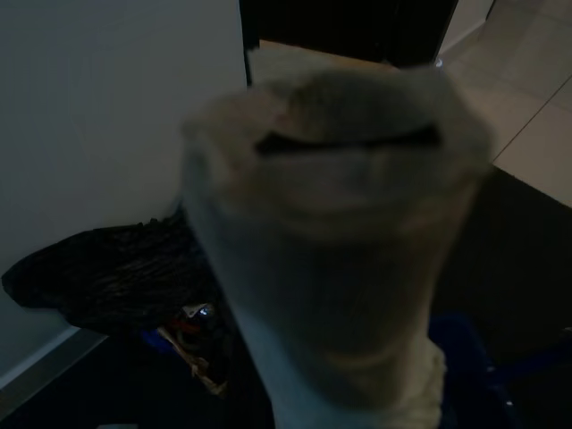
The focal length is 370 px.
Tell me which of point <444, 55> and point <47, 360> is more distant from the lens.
point <444, 55>
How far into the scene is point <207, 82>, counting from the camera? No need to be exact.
approximately 41 cm
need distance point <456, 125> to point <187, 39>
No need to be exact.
approximately 35 cm
